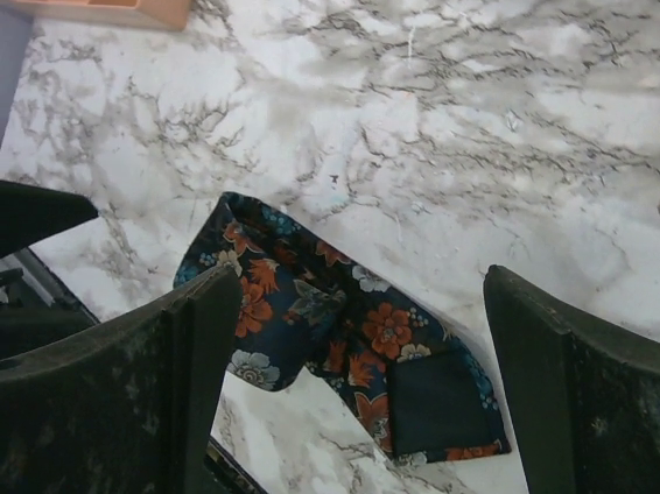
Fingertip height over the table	10.7 cm
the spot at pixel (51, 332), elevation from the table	15.5 cm
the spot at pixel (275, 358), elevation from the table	6.0 cm
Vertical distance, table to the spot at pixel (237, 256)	6.4 cm
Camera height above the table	23.3 cm
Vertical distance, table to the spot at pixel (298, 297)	5.9 cm
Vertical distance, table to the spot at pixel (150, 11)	3.2 cm
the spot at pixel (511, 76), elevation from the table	0.0 cm
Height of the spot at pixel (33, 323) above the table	16.0 cm
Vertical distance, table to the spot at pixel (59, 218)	12.1 cm
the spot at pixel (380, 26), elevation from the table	0.0 cm
